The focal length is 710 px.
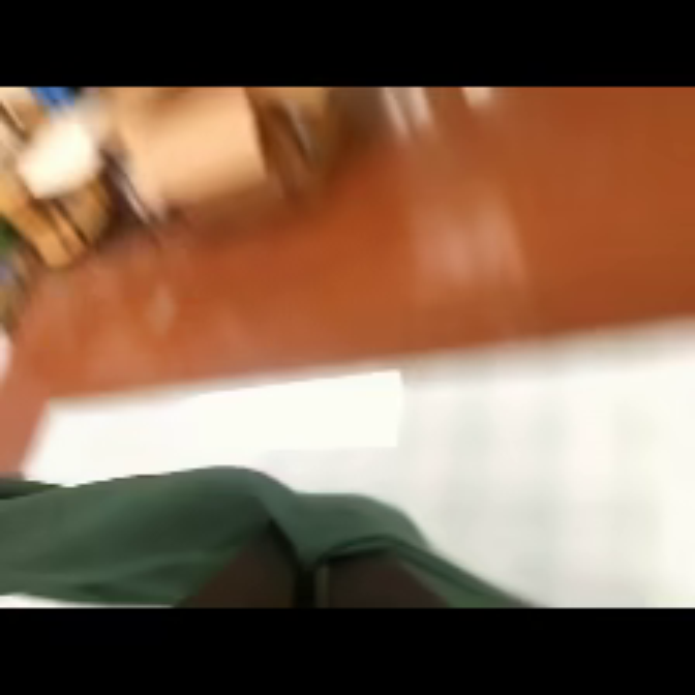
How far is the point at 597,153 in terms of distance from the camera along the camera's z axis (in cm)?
86.5

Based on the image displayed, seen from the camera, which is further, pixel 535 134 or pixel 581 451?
pixel 535 134

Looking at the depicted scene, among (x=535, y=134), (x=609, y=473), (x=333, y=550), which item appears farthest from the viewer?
(x=535, y=134)

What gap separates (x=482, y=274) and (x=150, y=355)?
0.510 meters

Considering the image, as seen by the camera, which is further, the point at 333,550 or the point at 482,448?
the point at 482,448

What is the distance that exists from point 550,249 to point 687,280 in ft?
0.503

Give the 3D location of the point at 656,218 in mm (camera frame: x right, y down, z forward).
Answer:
(380, -180, 766)

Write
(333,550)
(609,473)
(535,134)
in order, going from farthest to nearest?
(535,134)
(609,473)
(333,550)

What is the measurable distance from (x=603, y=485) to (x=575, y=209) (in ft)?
1.184

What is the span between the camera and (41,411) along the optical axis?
1.135 meters

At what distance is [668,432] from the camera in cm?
62.2

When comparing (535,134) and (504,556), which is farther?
(535,134)

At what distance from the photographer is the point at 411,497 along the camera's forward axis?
71.2 cm

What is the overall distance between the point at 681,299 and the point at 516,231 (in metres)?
0.220

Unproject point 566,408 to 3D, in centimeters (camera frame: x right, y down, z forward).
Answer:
(25.4, 2.1, 68.4)

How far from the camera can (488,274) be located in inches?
32.97

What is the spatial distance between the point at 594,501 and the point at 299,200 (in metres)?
0.687

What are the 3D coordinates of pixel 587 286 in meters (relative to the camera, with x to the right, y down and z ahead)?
(0.305, -0.106, 0.758)

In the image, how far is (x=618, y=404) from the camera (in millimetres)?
659

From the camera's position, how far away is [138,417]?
1.004 meters

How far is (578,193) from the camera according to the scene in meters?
0.842

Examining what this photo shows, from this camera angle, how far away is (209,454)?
889 mm

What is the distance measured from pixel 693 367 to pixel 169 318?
736mm
